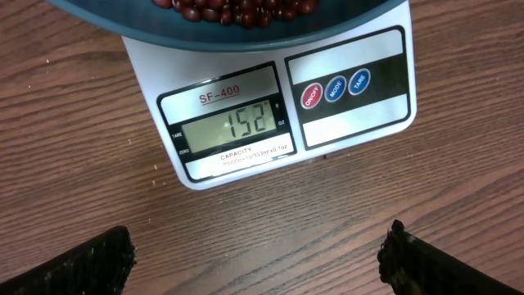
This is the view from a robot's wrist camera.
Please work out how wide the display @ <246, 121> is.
1.7 centimetres.
